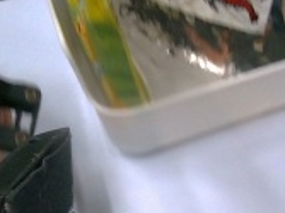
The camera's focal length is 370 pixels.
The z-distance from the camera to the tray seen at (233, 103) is 23.0cm.
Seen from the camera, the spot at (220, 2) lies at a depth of 24.3cm.
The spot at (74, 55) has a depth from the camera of 21.0cm.
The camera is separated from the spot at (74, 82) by 32.5cm.
